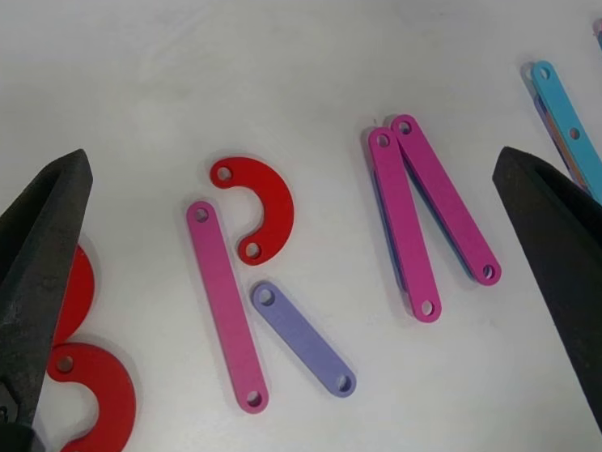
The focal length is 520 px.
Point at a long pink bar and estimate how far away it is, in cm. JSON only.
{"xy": [388, 167], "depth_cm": 34.4}
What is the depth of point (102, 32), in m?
0.329
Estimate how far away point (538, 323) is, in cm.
36.3
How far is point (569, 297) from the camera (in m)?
0.096
